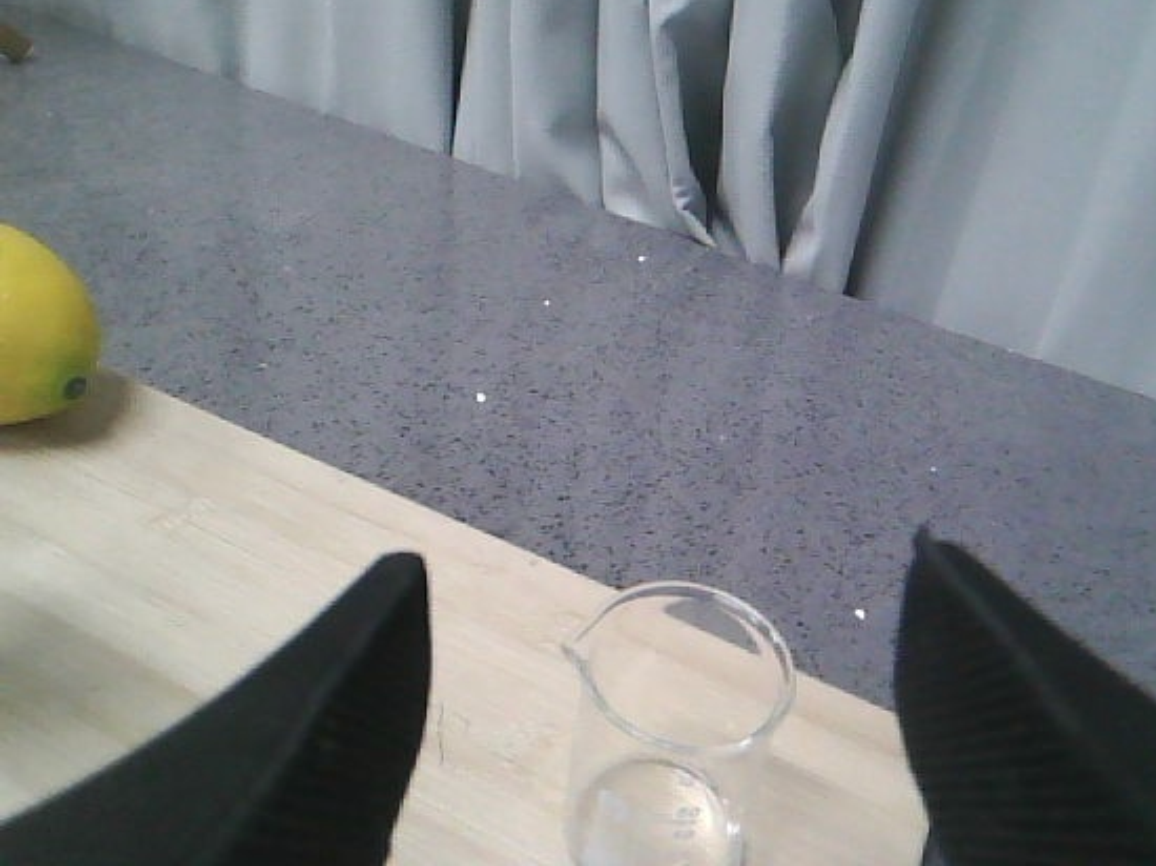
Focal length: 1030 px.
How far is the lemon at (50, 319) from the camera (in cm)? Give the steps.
Real span ~ 5.4 cm
Opposite edges: (50, 251), (50, 413)
Span in the image = 413 - 251 = 162 px
Distance from the camera = focal length * real span / span in the image = 1030 * 5.4 / 162 = 34.3 cm
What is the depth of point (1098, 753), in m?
0.074
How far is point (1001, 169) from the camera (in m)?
0.569
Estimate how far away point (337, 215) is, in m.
0.590
